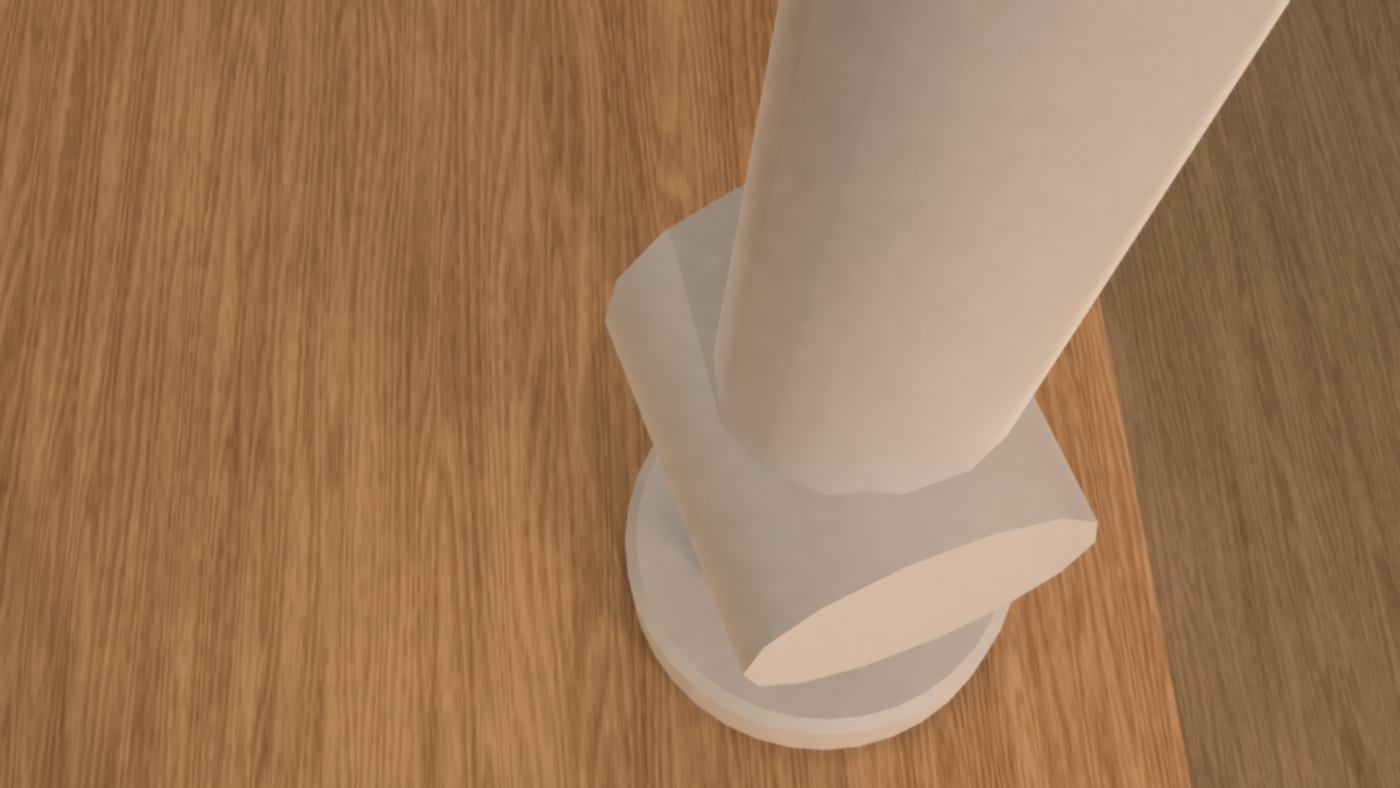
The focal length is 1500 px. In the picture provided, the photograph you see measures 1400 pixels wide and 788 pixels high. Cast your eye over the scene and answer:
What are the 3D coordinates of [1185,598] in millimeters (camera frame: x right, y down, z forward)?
(482, 203, 1491)

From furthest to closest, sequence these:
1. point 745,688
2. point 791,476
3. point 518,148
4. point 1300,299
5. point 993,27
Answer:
1. point 1300,299
2. point 518,148
3. point 745,688
4. point 791,476
5. point 993,27

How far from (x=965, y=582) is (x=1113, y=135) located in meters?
0.182

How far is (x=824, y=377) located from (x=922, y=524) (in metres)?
0.057

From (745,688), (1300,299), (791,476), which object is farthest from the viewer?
(1300,299)

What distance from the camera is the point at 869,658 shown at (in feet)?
1.397

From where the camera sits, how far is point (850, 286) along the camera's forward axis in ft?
0.905

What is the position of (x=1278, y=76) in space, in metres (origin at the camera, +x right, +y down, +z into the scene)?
(0.667, -0.366, 1.732)

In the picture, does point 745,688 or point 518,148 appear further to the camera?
point 518,148

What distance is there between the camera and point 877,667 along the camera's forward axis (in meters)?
0.477

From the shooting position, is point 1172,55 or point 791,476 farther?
point 791,476

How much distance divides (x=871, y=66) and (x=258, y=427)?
15.01 inches

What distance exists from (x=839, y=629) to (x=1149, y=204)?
15.4 cm

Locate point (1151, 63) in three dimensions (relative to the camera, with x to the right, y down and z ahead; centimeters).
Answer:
(6.2, -4.5, 20.7)

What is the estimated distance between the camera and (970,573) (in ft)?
1.231

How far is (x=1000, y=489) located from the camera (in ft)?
1.164

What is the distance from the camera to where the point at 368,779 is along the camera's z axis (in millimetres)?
500

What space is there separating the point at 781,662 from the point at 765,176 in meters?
0.152

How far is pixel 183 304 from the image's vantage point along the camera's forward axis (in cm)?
57.2

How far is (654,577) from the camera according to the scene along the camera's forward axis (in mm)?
490

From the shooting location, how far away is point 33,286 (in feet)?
1.889

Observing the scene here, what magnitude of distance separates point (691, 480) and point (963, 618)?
0.095 meters

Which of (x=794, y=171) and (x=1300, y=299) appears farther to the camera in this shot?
(x=1300, y=299)
